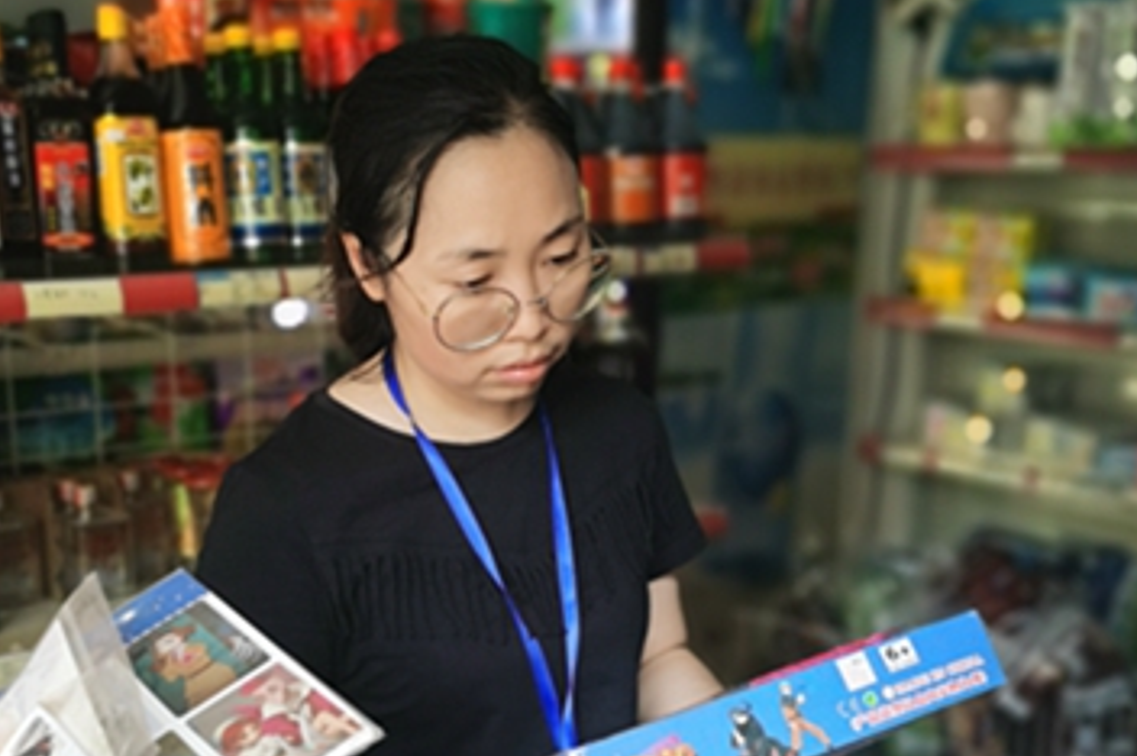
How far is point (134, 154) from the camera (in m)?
1.661
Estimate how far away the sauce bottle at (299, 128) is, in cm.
178.7
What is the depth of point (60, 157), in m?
1.641
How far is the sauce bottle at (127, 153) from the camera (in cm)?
169.7
